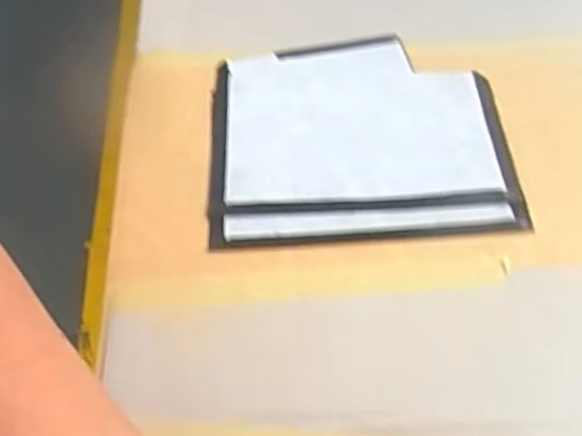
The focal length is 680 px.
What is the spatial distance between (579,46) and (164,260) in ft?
0.981

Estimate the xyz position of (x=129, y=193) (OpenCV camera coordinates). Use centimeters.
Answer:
(-9.1, -1.4, 38.7)

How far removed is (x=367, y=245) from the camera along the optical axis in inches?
14.16

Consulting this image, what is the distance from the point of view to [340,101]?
0.423 metres

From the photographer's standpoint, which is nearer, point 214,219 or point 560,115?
point 214,219

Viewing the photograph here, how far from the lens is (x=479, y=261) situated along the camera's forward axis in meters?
0.349

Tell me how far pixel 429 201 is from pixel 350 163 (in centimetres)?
5.0

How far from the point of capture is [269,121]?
0.415 metres

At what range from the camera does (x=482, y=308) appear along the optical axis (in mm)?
335

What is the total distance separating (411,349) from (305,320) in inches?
2.06

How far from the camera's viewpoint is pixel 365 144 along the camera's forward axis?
1.309 feet

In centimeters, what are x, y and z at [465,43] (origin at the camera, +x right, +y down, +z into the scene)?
(11.7, -11.7, 45.5)

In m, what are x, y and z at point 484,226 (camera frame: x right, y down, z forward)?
(0.104, 0.004, 0.364)

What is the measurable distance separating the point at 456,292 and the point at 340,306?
5.8cm

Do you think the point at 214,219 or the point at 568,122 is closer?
the point at 214,219

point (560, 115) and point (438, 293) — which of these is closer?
point (438, 293)

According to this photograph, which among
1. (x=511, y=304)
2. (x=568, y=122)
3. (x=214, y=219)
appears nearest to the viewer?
(x=511, y=304)

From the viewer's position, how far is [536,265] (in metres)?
0.353

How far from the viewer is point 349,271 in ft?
1.148

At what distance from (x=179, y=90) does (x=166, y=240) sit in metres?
0.115

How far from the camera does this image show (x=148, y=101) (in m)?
0.431

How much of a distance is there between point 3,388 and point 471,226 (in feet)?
0.788

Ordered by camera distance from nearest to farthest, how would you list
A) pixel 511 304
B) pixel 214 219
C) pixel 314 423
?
pixel 314 423, pixel 511 304, pixel 214 219
